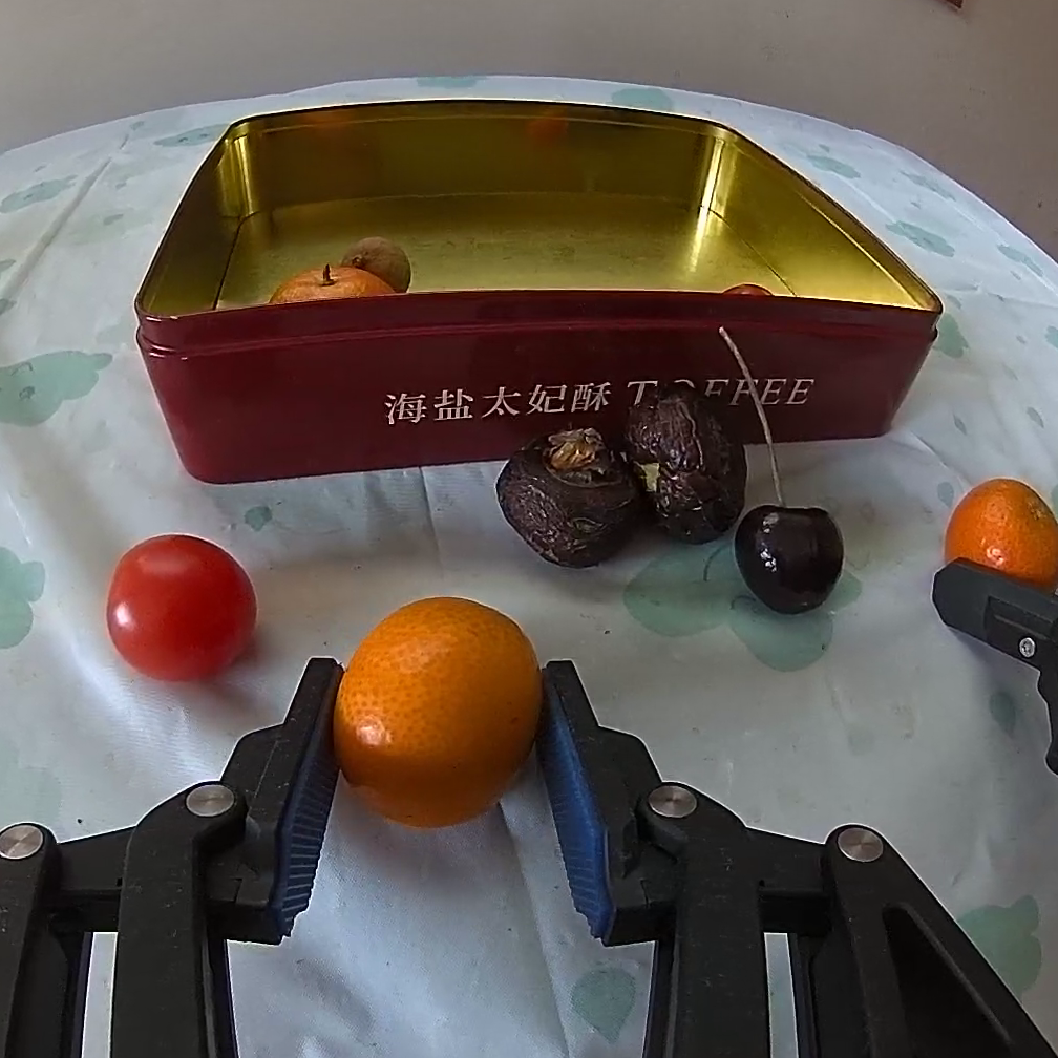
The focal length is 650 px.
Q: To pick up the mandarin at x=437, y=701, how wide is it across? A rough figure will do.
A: 33 mm wide.
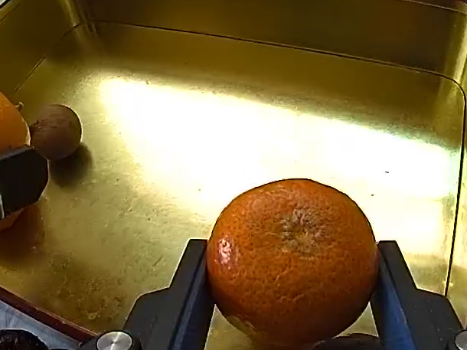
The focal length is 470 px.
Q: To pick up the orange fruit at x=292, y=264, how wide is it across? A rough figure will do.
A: 39 mm wide.
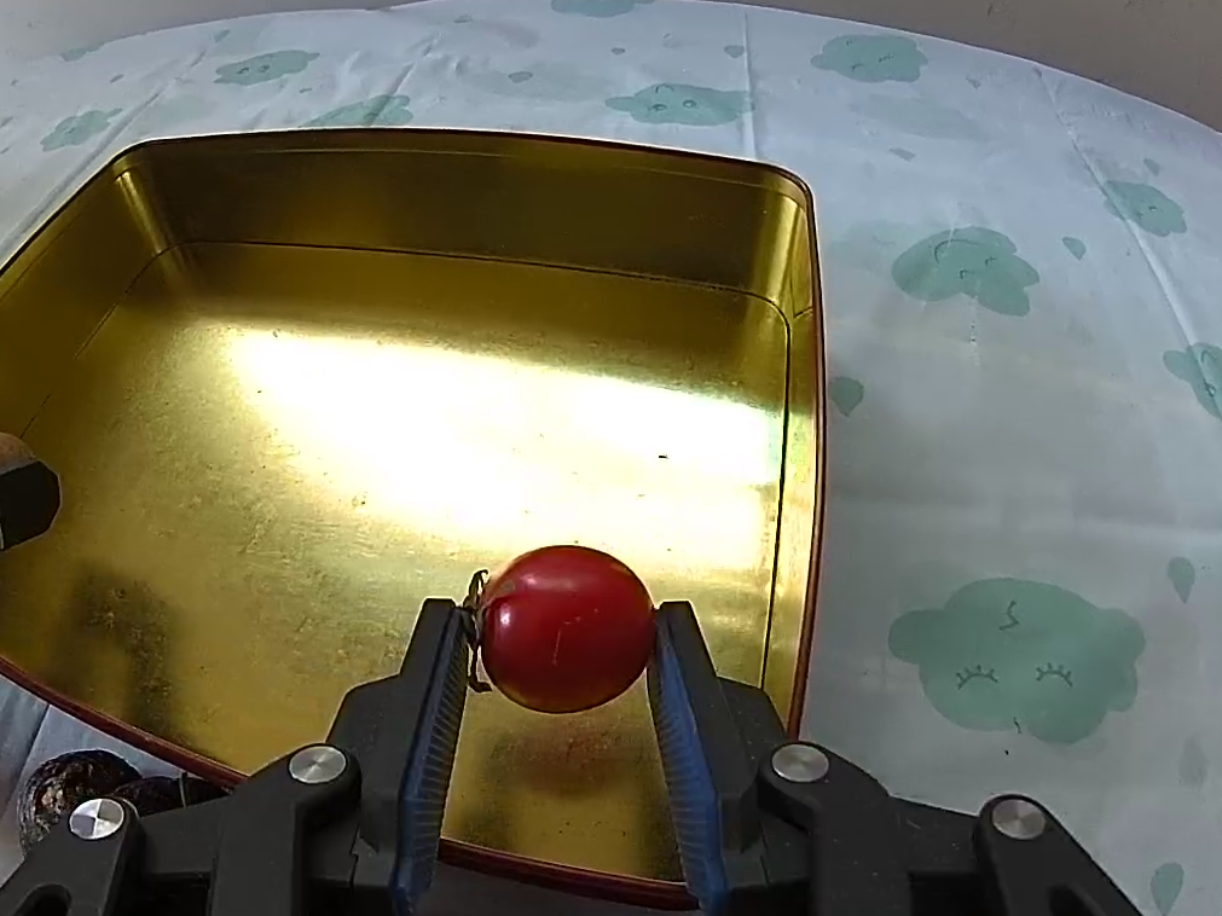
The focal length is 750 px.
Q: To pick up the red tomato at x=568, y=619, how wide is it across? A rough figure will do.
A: 26 mm wide.
